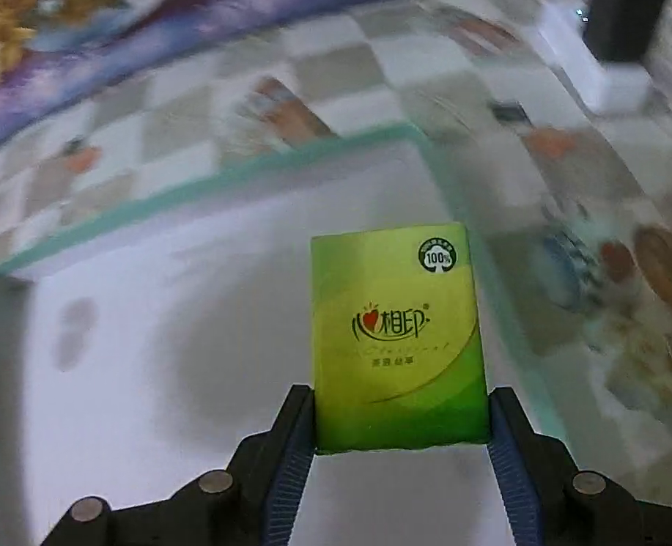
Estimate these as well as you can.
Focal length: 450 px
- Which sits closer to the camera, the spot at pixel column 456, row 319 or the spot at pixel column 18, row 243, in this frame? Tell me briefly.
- The nearer one is the spot at pixel column 456, row 319.
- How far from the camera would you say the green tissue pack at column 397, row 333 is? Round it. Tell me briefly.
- That's 11 cm.
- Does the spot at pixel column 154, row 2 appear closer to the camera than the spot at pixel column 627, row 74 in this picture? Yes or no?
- no
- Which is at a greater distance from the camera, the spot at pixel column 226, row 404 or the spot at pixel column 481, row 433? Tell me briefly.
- The spot at pixel column 226, row 404, it's more distant.
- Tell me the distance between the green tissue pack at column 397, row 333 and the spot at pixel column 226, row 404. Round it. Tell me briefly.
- Around 11 cm, point to point.
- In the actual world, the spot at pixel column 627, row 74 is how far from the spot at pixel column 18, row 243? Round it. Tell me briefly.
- Looks like 45 cm.
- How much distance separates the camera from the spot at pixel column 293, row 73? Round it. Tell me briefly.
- I'd say 31 cm.
